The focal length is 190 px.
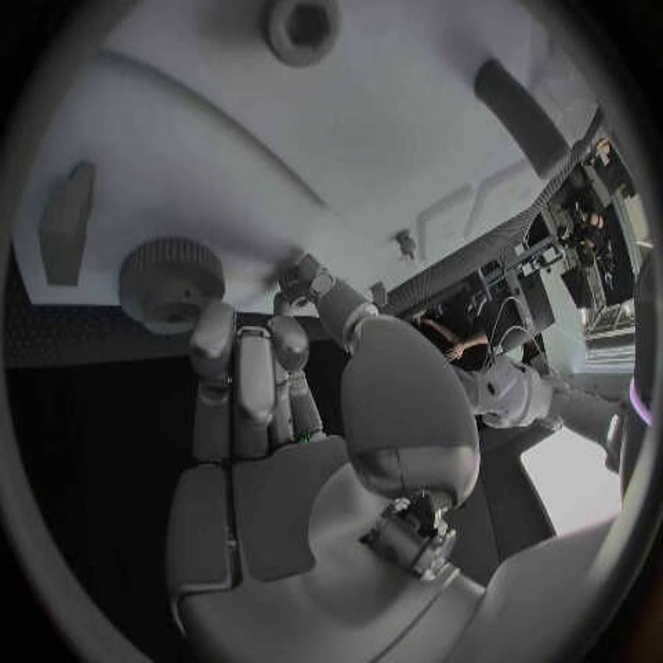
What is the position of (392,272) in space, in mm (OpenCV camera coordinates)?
(89, -61, 235)

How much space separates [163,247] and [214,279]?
30 millimetres

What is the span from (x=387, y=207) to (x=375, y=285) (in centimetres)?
14.2

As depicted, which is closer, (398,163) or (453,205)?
(398,163)

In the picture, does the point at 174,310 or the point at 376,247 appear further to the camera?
the point at 376,247

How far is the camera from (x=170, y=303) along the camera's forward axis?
70 mm

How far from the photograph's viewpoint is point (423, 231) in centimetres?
14.6

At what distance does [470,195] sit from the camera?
11.0 cm

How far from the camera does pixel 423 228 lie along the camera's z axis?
0.143 metres

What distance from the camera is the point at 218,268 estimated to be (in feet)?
0.294

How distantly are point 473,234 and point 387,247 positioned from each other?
163mm

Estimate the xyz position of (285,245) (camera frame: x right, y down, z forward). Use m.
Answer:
(-0.025, -0.042, 0.110)

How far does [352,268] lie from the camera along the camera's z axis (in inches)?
7.01

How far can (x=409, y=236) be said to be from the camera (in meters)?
0.146

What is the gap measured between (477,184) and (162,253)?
212 mm

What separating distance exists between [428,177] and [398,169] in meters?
0.031

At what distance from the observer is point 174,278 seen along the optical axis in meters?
0.070

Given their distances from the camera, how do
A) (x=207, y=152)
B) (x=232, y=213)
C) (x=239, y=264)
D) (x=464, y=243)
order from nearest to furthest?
(x=207, y=152) < (x=232, y=213) < (x=239, y=264) < (x=464, y=243)

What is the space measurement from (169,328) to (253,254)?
0.063 meters

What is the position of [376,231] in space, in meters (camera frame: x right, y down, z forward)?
(0.039, -0.060, 0.133)

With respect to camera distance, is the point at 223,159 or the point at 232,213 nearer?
the point at 223,159

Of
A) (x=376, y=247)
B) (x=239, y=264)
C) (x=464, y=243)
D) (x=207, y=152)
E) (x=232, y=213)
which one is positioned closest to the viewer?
(x=207, y=152)

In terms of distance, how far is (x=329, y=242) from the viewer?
0.126 m
